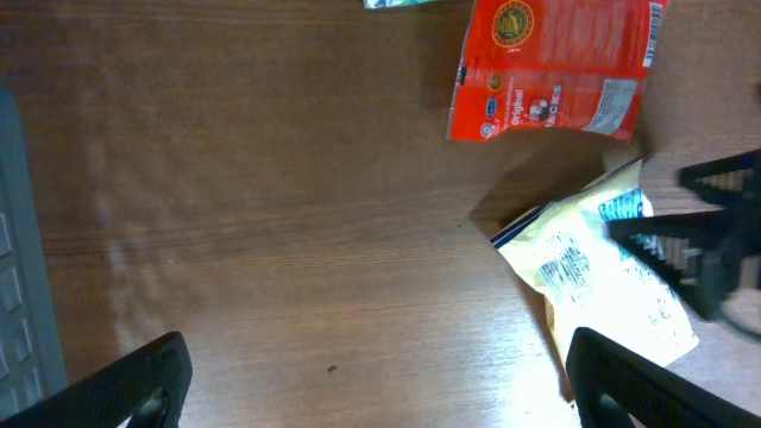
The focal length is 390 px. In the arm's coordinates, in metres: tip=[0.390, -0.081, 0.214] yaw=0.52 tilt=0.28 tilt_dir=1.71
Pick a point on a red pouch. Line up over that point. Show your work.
Red pouch: at (555, 61)
Spot straight below the gripper: (350, 203)
Offset right in the image ≈ 0.142 m
Offset up in the image ≈ 0.107 m
Image right, in the arm's axes = (cos(yaw), sin(yaw)) = (cos(0.52), sin(0.52)) = (0.868, 0.497)
Image up, in the arm's axes = (-sin(yaw), cos(yaw)) = (-0.497, 0.868)
Move = offset right × image right + offset up × image up = 0.142 × (0.868, 0.497) + 0.107 × (-0.497, 0.868) = (0.070, 0.163) m
Target = tip + move = (0.390, -0.081) + (0.070, 0.163) = (0.460, 0.082) m
Length of the move = √(0.070² + 0.163²) = 0.177 m
Lined up before the move (within 0.02 m)? 0.177 ≥ 0.02, so no
